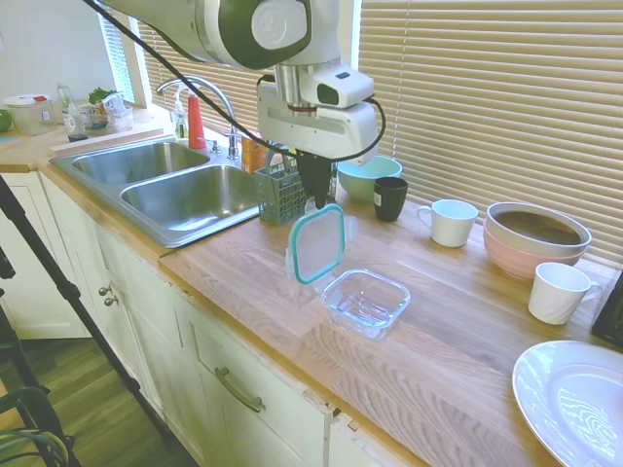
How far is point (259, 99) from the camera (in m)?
0.57
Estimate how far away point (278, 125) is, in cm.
56.5
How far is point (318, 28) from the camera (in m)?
0.44
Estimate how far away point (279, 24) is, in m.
0.39
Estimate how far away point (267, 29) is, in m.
0.38
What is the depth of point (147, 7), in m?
0.42
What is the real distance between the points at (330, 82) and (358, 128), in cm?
6.4
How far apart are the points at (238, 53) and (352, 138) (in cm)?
16.9
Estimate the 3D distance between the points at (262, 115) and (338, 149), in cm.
14.6
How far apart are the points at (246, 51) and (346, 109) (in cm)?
13.4
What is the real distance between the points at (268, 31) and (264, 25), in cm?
0.7
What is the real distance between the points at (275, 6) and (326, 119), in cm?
15.3
